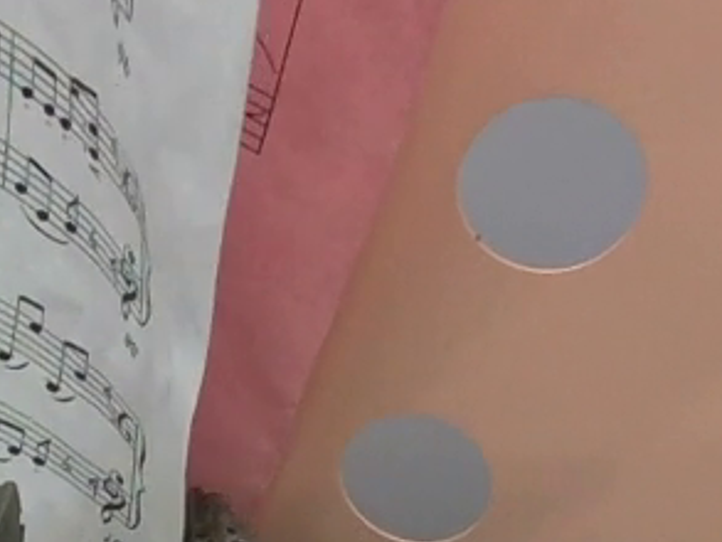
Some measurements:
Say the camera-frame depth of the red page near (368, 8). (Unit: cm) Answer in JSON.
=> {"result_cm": 12.1}
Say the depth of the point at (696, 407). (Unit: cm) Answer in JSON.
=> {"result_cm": 12.8}
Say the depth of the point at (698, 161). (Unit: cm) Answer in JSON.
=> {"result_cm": 11.8}
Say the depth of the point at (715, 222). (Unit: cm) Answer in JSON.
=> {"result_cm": 12.0}
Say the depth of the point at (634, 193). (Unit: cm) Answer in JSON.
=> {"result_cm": 12.1}
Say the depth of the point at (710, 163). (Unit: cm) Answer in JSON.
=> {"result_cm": 11.8}
